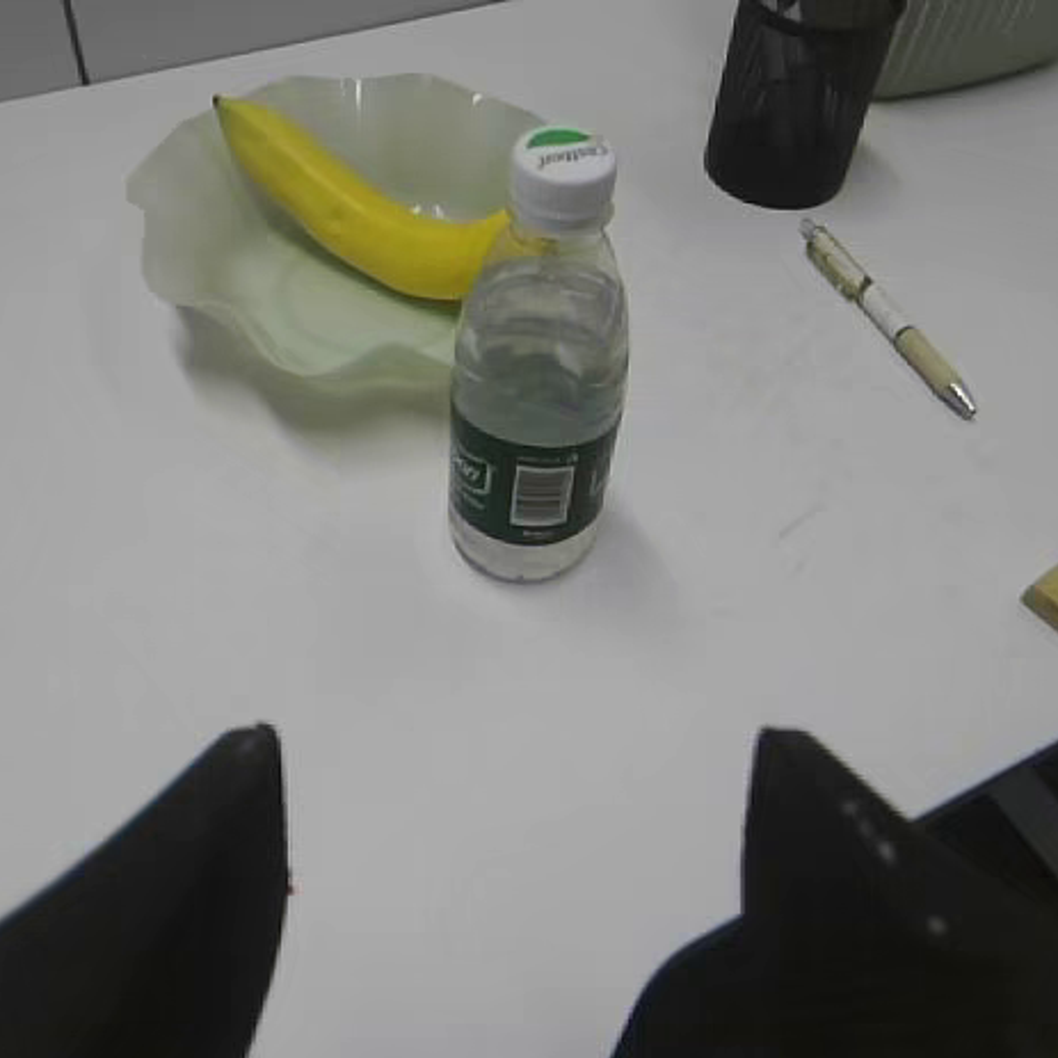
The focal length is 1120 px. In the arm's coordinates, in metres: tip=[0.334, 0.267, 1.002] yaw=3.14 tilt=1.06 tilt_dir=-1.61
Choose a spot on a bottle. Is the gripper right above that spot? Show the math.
Bottle: at (538, 389)
Spot straight below the gripper: below the image
Error right in the image ≈ 0.022 m
Error up in the image ≈ 0.208 m
Image right, in the arm's axes = (cos(yaw), sin(yaw)) = (cos(3.14), sin(3.14)) = (-1.000, 0.002)
Image up, in the arm's axes = (-sin(yaw), cos(yaw)) = (-0.002, -1.000)
Move = error right × image right + error up × image up = 0.022 × (-1.000, 0.002) + 0.208 × (-0.002, -1.000) = (-0.022, -0.208) m
Goal = tip + move = (0.334, 0.267) + (-0.022, -0.208) = (0.312, 0.059) m
Length of the move = √((-0.022)² + (-0.208)²) = 0.209 m
Lined up (within 0.02 m)? 0.209 ≥ 0.02, so no
